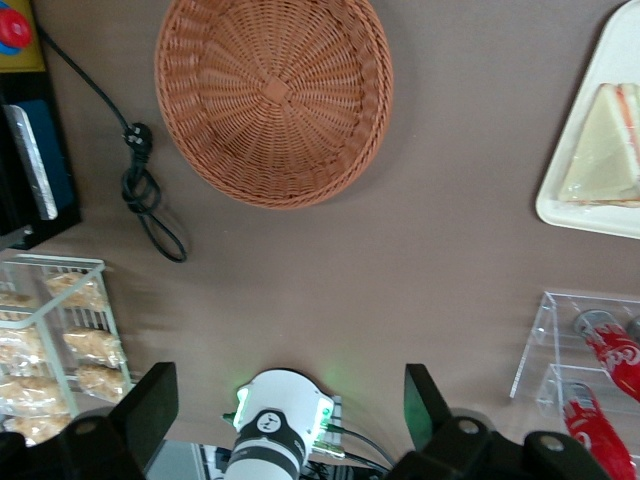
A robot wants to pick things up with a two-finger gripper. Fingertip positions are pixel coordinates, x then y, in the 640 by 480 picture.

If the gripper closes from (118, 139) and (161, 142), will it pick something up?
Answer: Yes

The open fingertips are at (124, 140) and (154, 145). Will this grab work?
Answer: Yes

